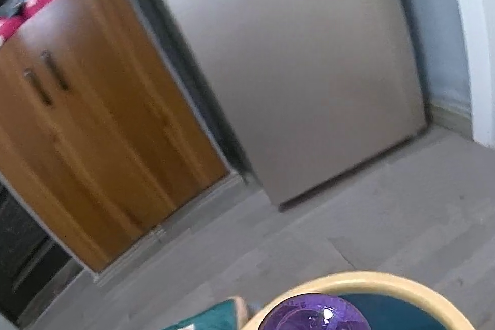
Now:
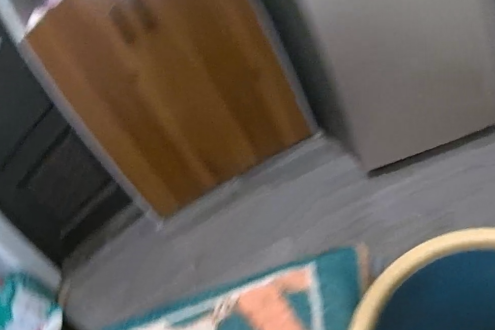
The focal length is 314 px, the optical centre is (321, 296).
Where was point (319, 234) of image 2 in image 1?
[234, 276]
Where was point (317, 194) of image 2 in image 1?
[233, 234]
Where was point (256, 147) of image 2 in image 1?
[173, 194]
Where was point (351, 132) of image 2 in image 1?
[256, 170]
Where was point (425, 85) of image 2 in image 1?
[326, 110]
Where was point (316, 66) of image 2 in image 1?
[217, 109]
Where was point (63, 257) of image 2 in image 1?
[18, 312]
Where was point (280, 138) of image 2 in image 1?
[197, 181]
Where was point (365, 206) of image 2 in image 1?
[277, 242]
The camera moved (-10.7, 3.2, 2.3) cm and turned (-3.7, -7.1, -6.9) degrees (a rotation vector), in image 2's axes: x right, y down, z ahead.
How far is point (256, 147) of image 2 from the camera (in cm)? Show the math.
Match in image 1: (173, 194)
Lens distortion: too large to triangulate
Depth by eye ≈ 88.0 cm
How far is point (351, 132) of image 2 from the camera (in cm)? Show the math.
Match in image 1: (256, 170)
Lens distortion: too large to triangulate
Depth by eye ≈ 70.3 cm
